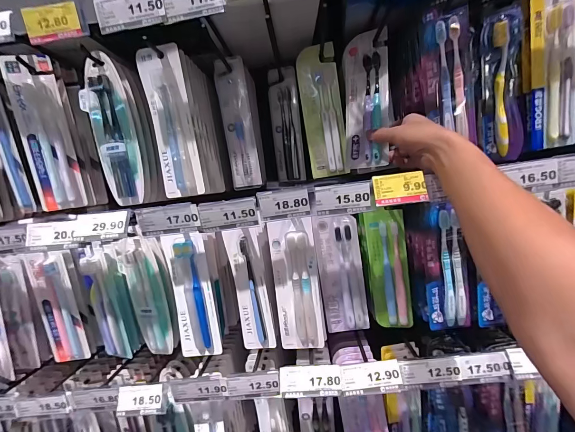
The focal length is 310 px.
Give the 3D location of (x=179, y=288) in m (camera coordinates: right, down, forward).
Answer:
(-0.179, 0.120, 0.508)

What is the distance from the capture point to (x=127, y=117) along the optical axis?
0.486 meters

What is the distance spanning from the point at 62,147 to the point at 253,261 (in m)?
0.355

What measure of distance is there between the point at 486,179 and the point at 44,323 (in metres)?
0.718

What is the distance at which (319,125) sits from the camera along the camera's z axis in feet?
1.889

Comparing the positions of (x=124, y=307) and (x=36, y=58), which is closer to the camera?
(x=36, y=58)

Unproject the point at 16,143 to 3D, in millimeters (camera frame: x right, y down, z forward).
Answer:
(-421, -113, 477)

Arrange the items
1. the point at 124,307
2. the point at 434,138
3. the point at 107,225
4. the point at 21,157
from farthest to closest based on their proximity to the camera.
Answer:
1. the point at 124,307
2. the point at 21,157
3. the point at 107,225
4. the point at 434,138

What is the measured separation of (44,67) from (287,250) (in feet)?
1.543

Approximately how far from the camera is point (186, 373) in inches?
24.01

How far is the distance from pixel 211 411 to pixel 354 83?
60.9 centimetres

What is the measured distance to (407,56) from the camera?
0.517m

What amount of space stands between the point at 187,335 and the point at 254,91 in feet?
1.714

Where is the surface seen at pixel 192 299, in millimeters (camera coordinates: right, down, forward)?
(-155, 137, 503)

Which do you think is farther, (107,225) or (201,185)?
(201,185)

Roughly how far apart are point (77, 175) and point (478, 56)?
0.664 m

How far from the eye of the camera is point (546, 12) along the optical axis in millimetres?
438

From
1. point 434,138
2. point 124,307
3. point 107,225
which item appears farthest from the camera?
point 124,307

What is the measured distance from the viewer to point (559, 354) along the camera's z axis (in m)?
0.221

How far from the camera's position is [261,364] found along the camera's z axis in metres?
0.575

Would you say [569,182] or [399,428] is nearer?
[569,182]

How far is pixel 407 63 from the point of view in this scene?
20.42 inches

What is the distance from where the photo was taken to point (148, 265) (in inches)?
20.31
